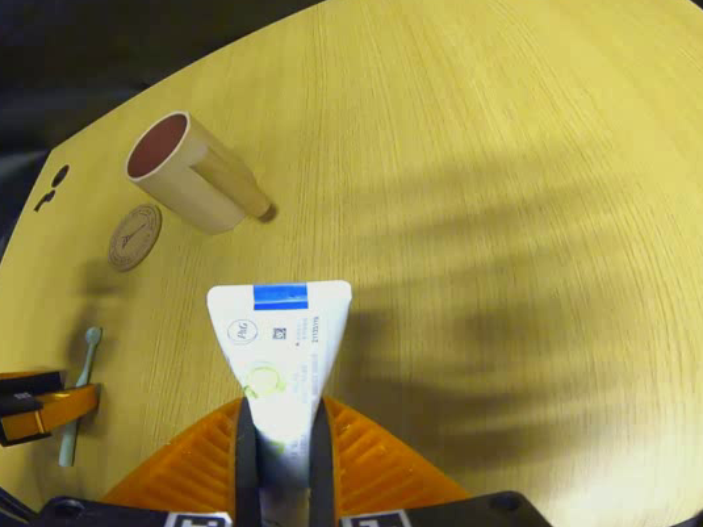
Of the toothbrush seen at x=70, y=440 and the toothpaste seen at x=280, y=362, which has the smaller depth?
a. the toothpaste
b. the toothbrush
a. the toothpaste
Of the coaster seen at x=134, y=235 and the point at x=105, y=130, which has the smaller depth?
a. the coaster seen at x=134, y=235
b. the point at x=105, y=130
a. the coaster seen at x=134, y=235
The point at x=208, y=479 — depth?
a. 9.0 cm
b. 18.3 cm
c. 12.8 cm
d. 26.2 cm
a. 9.0 cm
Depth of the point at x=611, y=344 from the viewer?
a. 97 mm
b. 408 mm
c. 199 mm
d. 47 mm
c. 199 mm
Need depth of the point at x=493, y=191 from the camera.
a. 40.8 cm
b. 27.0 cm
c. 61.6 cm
b. 27.0 cm
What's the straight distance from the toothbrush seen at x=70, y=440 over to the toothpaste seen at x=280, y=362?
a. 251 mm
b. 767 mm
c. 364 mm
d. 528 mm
c. 364 mm
